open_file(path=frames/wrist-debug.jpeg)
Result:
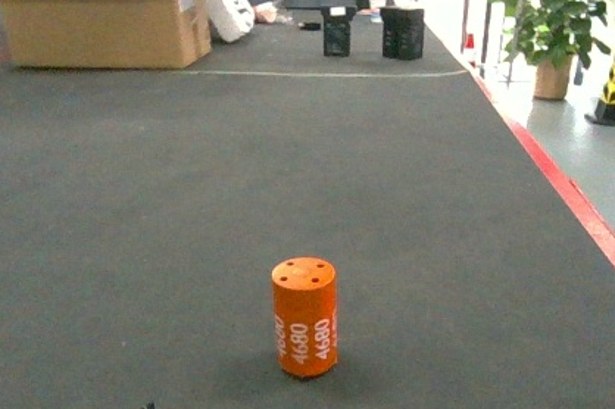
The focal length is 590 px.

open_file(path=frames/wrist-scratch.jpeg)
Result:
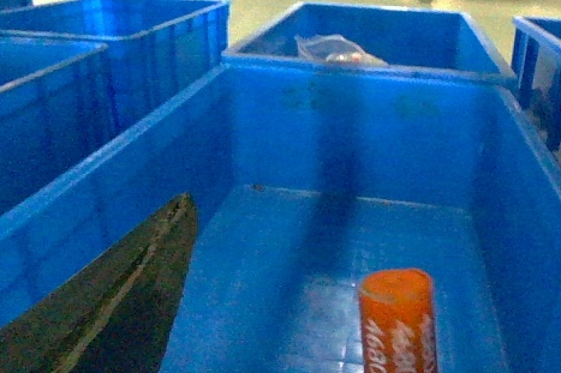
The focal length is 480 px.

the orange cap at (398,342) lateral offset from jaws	right by 2.3 centimetres
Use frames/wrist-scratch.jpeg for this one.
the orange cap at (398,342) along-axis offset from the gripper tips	7.2 centimetres
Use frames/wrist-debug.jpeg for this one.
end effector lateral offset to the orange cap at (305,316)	left by 3.7 centimetres
